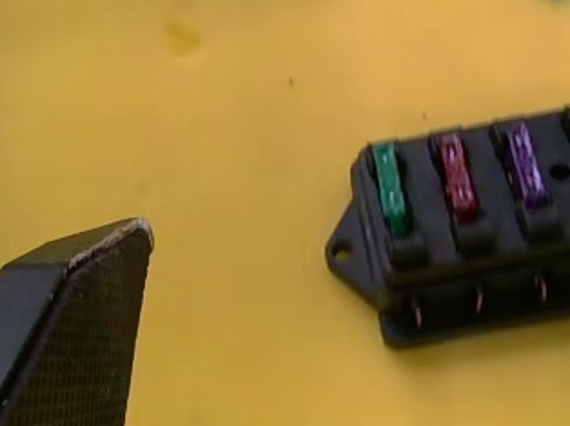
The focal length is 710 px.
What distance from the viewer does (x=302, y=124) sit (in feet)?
0.669

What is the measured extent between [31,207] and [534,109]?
145 mm

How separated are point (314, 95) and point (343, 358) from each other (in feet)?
0.255

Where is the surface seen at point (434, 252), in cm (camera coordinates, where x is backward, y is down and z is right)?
(-15.4, 0.9, 3.2)

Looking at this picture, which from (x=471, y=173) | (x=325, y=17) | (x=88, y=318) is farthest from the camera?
(x=325, y=17)

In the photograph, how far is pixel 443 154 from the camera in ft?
0.526

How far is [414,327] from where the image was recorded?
16.7 centimetres

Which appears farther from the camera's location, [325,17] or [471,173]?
[325,17]

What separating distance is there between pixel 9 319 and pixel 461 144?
0.115m

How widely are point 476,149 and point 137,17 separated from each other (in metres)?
0.123

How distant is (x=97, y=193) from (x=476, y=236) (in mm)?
107

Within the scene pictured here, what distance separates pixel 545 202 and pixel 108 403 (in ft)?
0.346

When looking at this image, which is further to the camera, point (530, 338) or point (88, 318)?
point (530, 338)

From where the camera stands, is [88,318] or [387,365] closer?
[88,318]

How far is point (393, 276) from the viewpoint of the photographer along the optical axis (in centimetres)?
15.5

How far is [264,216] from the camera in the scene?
193 millimetres

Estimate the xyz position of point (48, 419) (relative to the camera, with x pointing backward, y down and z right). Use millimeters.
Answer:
(-69, 19, -22)

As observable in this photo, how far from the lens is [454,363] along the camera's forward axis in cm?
17.0

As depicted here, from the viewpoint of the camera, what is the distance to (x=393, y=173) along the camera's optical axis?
0.158 m

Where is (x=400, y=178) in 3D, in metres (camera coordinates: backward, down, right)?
(-0.161, -0.008, 0.026)

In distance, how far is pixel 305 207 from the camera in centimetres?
19.3

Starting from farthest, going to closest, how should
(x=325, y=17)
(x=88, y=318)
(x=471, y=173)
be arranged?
1. (x=325, y=17)
2. (x=471, y=173)
3. (x=88, y=318)

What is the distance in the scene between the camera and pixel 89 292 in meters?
0.081
